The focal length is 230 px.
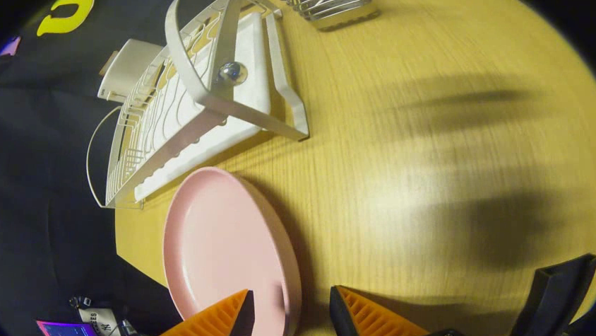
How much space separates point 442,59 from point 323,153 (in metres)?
0.121

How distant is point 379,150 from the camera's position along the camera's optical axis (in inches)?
5.42

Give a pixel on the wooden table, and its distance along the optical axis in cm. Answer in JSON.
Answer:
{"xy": [433, 150], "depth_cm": 11.7}

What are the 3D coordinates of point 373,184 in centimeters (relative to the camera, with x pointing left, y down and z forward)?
(-4.6, 1.0, 13.5)

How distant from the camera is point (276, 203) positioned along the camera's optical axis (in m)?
0.177

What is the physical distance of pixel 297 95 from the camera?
178 mm

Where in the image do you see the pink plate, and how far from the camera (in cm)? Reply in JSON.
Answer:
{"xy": [225, 249], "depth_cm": 19.4}

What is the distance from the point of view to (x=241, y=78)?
0.388 feet

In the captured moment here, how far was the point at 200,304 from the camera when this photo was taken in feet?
0.666

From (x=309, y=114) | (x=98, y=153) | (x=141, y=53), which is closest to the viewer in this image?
(x=309, y=114)

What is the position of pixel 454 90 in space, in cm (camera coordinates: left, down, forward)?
(-9.7, -6.0, 11.4)

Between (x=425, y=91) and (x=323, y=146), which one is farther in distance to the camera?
(x=323, y=146)

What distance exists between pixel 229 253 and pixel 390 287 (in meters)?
0.143

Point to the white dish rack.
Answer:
[200, 107]

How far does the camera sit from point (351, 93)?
158 millimetres

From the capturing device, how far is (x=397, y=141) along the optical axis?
0.132m

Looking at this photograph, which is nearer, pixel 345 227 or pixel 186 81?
pixel 186 81

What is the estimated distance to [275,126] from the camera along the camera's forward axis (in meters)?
0.145

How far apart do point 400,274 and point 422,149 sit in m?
0.085

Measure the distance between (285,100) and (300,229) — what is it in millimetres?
116
